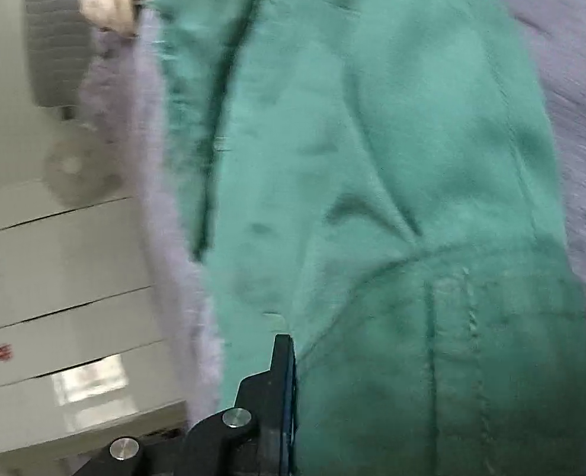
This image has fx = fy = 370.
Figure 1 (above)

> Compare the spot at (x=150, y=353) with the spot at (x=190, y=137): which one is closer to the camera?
The spot at (x=190, y=137)
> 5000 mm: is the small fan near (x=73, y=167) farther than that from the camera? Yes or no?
No
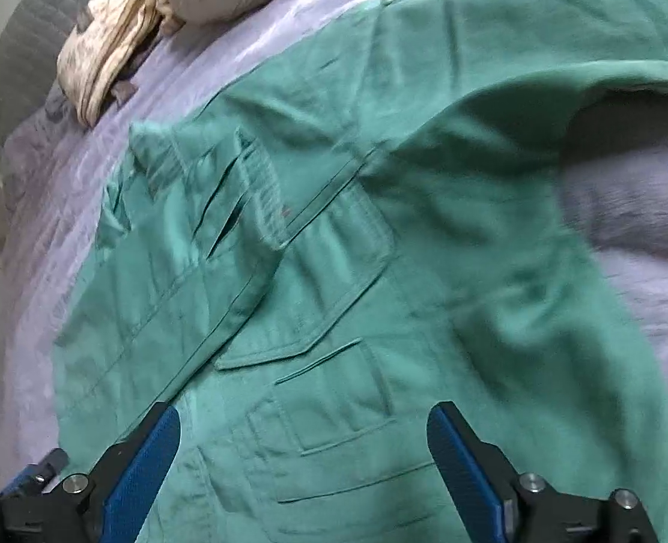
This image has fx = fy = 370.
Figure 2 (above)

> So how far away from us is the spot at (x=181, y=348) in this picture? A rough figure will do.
239 mm
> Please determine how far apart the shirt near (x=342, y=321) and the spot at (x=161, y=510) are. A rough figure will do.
193 mm
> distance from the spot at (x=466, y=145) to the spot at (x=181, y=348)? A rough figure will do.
216 mm
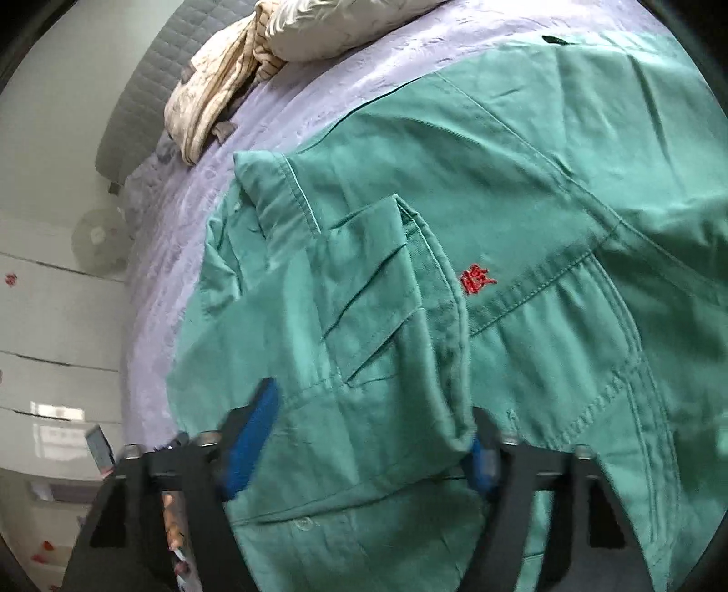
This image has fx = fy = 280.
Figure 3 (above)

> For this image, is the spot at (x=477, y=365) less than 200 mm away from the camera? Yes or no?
Yes
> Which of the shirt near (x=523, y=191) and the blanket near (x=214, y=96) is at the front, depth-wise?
The shirt
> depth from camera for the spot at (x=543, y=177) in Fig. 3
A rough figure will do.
90 mm
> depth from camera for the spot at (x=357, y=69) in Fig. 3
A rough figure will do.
206 mm
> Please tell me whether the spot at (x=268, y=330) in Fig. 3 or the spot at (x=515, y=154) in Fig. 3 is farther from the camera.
The spot at (x=268, y=330) in Fig. 3
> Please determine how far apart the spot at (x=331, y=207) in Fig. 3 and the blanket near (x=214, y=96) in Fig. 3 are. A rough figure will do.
543 mm
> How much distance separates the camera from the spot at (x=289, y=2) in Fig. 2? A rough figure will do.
313 mm
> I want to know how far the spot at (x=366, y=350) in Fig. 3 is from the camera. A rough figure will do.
123 mm
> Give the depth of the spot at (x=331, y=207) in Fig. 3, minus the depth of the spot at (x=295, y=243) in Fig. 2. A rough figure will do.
-41 mm
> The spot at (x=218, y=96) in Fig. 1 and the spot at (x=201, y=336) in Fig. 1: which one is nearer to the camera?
The spot at (x=218, y=96) in Fig. 1
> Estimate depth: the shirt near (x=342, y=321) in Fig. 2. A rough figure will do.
177 mm
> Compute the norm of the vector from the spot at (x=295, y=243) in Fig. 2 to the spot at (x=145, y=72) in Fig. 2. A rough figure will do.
550 mm
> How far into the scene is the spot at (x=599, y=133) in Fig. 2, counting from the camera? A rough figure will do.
126 mm
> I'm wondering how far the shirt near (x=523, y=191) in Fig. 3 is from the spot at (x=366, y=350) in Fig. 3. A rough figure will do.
98 mm
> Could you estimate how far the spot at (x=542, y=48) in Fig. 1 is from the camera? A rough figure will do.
92 mm
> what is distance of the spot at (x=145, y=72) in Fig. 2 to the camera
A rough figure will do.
517 mm
